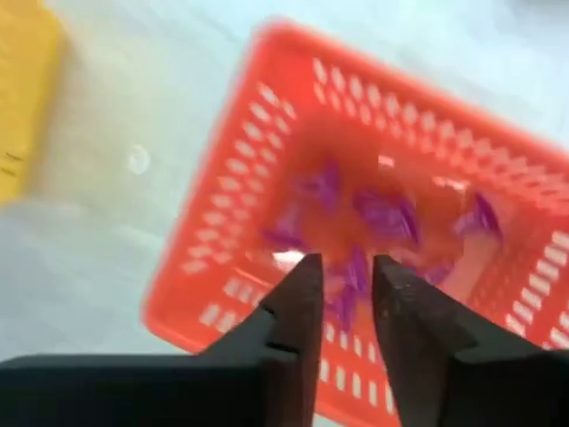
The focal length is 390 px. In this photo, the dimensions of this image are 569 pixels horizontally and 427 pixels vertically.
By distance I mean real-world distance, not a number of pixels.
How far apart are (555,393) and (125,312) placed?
199mm

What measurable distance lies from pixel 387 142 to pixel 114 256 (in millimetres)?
143

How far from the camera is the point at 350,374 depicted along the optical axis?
0.154 meters

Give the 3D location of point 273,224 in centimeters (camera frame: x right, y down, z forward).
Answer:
(-0.5, 0.5, 18.2)

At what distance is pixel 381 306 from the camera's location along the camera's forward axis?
93 millimetres

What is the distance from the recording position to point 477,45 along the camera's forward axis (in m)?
0.162

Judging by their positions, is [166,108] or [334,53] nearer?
[334,53]

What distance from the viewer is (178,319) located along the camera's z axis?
143mm

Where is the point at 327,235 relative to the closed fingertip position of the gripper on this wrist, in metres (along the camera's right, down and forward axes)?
(0.000, -0.008, 0.072)

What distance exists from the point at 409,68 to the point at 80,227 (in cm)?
17.5

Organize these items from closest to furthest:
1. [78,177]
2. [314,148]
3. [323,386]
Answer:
[323,386]
[314,148]
[78,177]

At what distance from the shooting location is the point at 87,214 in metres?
0.198

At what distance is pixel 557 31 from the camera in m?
0.156

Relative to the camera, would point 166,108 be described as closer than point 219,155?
No

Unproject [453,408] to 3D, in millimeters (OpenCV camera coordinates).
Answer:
(27, 31, 58)

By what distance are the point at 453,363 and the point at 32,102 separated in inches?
8.12

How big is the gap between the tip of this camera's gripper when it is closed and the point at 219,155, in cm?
5.8

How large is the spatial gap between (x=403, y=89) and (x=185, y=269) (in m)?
0.099

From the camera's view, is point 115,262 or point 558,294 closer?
point 558,294

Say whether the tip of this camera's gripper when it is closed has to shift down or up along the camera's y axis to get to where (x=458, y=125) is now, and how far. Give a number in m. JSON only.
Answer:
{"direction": "up", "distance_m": 0.048}

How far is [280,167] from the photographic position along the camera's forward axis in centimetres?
17.6

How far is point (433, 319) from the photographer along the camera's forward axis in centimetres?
6.8

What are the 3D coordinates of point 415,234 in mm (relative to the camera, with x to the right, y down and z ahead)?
(61, 10, 174)

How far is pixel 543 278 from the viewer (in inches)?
6.22

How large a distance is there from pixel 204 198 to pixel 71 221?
0.104 m

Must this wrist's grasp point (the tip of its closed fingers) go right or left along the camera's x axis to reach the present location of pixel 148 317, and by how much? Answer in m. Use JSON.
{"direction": "left", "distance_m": 0.067}

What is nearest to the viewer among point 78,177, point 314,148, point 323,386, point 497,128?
point 497,128
